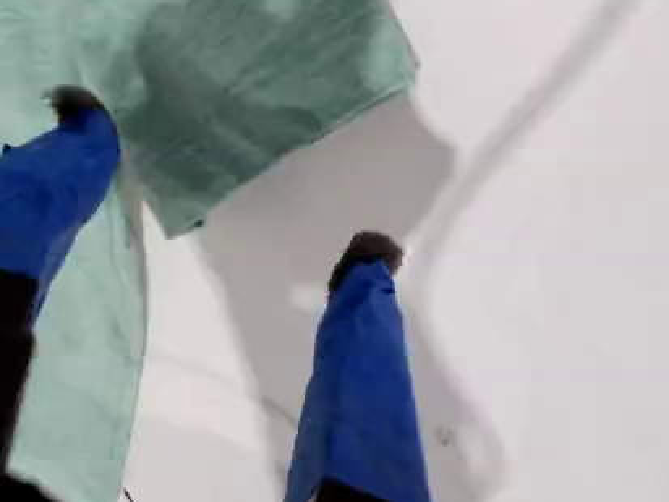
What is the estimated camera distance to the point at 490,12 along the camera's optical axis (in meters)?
0.203

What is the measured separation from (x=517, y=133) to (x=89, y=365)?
170mm

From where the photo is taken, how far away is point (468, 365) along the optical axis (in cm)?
24.1

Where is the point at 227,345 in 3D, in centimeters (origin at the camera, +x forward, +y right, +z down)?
(26.4, -3.6, 3.2)

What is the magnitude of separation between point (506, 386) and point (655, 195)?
0.071 meters

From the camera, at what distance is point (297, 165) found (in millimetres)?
232

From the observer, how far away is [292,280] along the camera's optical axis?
0.247 metres

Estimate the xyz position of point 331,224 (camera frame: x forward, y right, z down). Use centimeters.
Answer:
(23.6, -0.1, -0.8)

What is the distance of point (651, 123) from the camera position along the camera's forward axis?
0.201 m

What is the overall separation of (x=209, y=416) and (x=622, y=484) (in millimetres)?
139

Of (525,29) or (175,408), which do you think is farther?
(175,408)

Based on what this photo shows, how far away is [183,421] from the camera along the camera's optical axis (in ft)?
0.929

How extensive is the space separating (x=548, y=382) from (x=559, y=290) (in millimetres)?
31

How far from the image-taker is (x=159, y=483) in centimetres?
29.9

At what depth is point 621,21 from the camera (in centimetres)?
19.5
